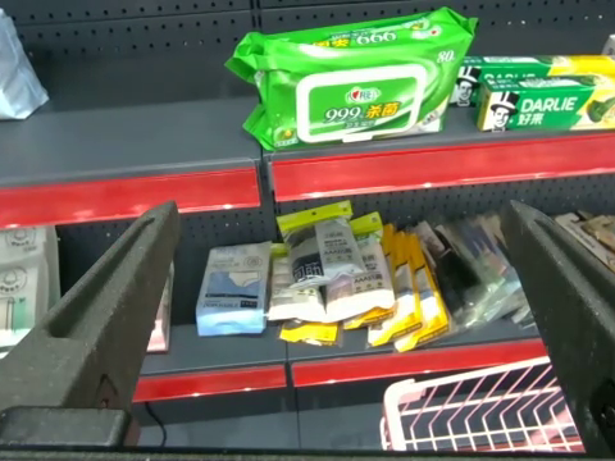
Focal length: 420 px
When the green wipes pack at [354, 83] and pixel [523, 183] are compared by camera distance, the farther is pixel [523, 183].
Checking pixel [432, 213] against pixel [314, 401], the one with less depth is pixel [432, 213].
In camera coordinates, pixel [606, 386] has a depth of 82 millimeters.
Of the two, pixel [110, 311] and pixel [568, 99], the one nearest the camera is pixel [110, 311].
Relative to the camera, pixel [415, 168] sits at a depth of 407 millimeters.
